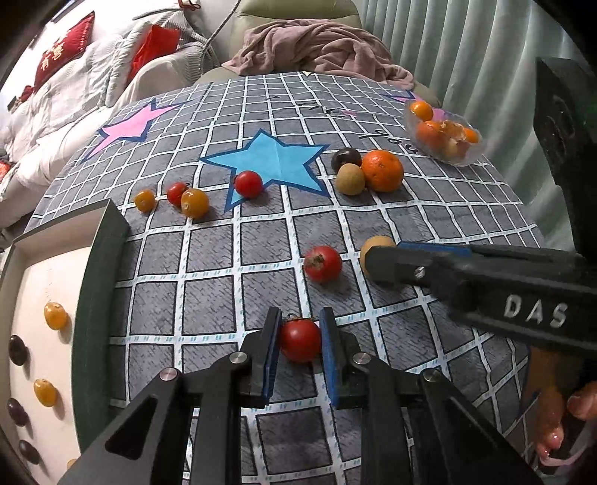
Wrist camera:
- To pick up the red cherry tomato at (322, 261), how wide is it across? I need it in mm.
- About 22 mm.
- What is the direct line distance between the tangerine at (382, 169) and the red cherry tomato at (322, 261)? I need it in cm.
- About 10.2 cm.
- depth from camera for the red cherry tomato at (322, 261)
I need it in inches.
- About 5.1 in.
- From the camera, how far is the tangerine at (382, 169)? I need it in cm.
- About 17.2 cm.
